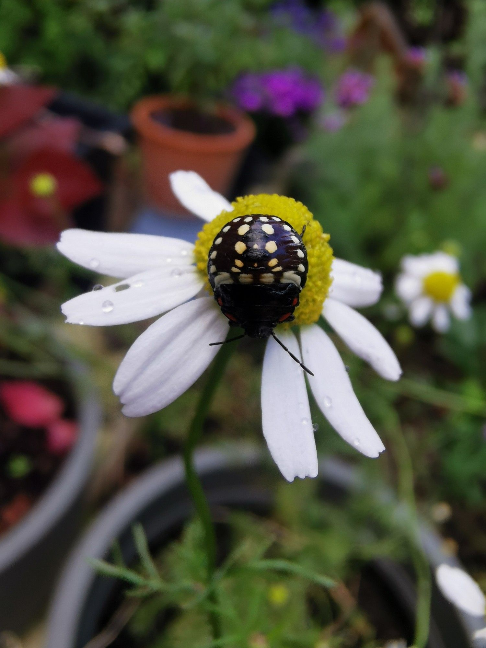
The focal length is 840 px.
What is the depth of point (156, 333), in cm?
5.8
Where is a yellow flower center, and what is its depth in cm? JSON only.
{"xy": [308, 239], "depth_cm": 6.0}
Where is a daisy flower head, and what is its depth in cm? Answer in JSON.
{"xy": [247, 293], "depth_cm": 5.4}
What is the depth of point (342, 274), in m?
0.068
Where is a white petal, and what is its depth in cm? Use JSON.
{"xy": [287, 411], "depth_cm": 5.8}
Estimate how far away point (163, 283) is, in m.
0.060
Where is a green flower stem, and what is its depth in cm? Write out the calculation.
Pixel: (193, 473)
Edge pixels: (214, 637), (225, 344)
Size in the image = √((225 - 214)² + (637 - 344)²) = 293 px
Actual size ≈ 2.1 cm
Depth = focal length · actual size / size in the image = 840 · 2.1 / 293 = 6.0 cm
